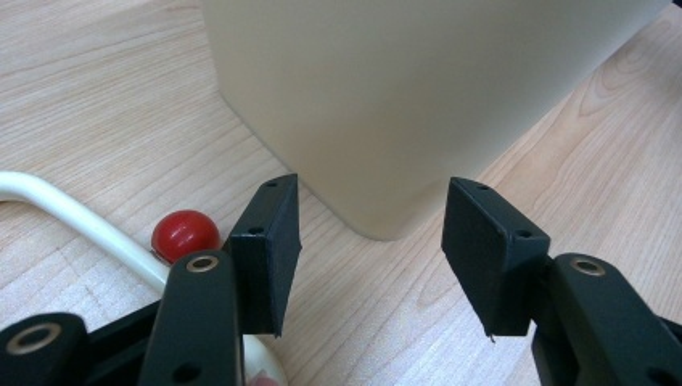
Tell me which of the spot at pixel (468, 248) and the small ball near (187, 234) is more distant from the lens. The small ball near (187, 234).
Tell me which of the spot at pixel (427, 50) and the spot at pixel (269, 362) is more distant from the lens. The spot at pixel (269, 362).
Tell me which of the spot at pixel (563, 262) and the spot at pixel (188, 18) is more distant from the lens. The spot at pixel (188, 18).
